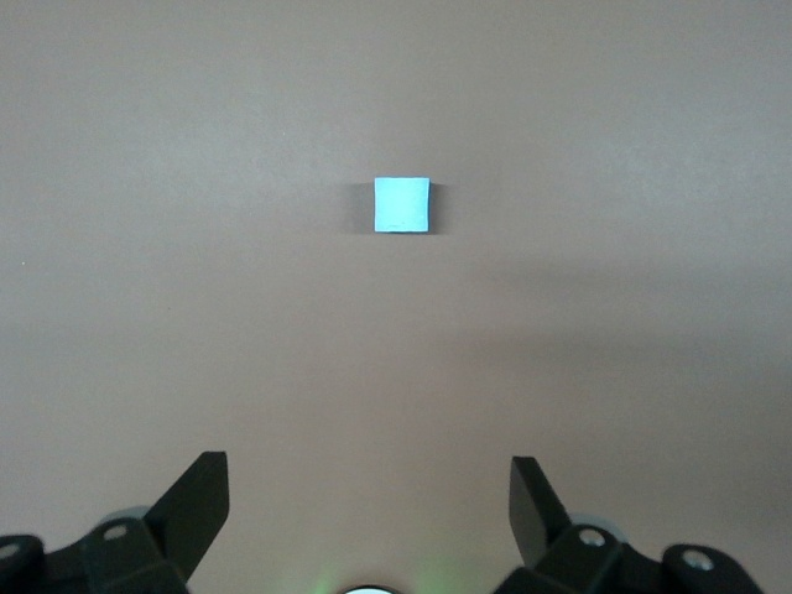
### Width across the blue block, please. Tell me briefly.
That'd be about 58 mm.

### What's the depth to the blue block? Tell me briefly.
The camera is 531 mm from the blue block.

